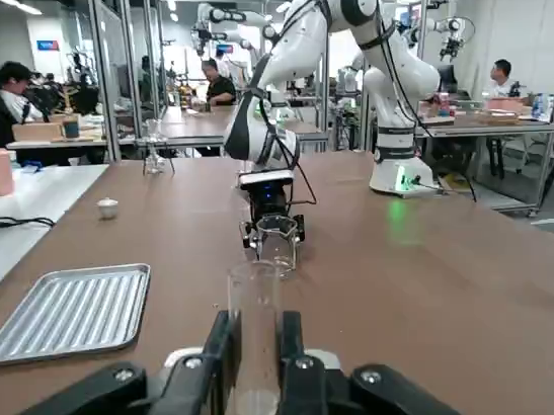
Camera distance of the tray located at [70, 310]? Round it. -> About 0.64 m from the camera.
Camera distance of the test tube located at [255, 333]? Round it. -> About 0.14 m from the camera.
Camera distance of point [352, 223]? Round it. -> About 1.00 m from the camera.
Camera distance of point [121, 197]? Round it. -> About 1.23 m from the camera.
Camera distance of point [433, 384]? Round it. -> About 0.48 m from the camera.
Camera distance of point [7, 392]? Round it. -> About 0.48 m from the camera.
